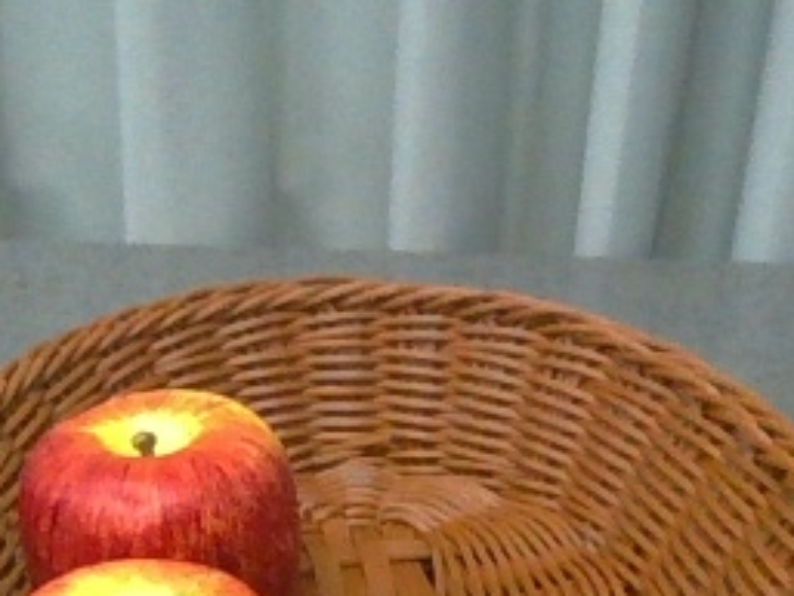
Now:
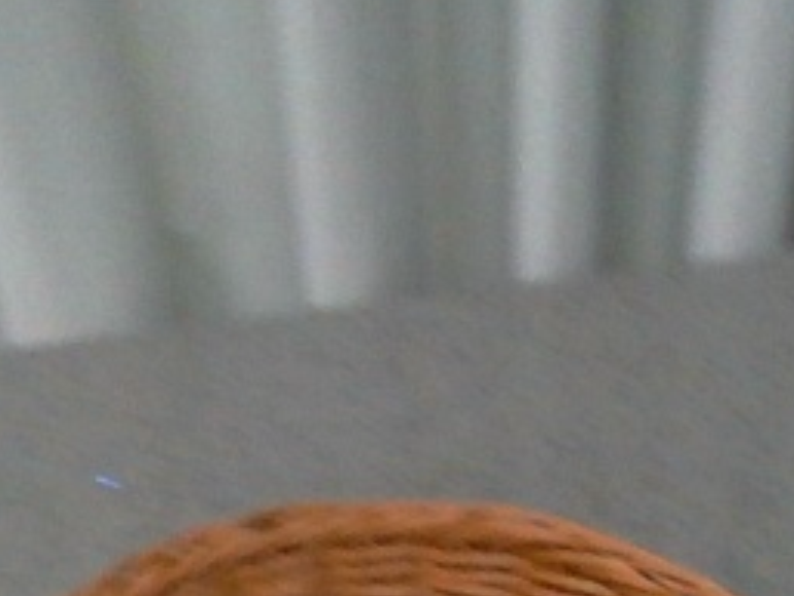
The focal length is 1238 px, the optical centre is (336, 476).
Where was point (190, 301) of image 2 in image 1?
[285, 242]
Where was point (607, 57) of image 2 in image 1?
[676, 64]
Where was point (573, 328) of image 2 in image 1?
[618, 290]
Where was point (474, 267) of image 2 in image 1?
[539, 246]
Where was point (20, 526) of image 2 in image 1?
hidden
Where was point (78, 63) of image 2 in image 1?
out of view
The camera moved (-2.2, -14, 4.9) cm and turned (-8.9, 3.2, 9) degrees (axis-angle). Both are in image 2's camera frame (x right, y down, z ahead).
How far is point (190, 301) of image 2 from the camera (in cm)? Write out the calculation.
Match in image 1: (285, 242)
Lens distortion: small
Without the rotation = (285, 242) rotated by (8.9, -3.2, -9) degrees = (159, 51)
Shift in y = 51 - 301 = -250 px
Pixels from centre = 51 - 476 = -425 px
Depth = (focal length * move down - pixels from centre * move ahead) / shift = (1238 * (-14) - (-425) * 4.9) / (-250) = (-17332 - (-2082.5)) / (-250) = -15249.5 / (-250) = 61.0 cm
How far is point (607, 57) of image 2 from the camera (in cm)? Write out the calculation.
Match in image 1: (676, 64)
Lens distortion: small
Without the rotation = (676, 64) rotated by (8.9, -3.2, -9) degrees = (536, -203)
Shift in y = -203 - 57 = -260 px
Pixels from centre = -203 - 476 = -679 px
Depth = (focal length * move down - pixels from centre * move ahead) / shift = (1238 * (-14) - (-679) * 4.9) / (-260) = (-17332 - (-3327.1)) / (-260) = -14004.9 / (-260) = 53.9 cm
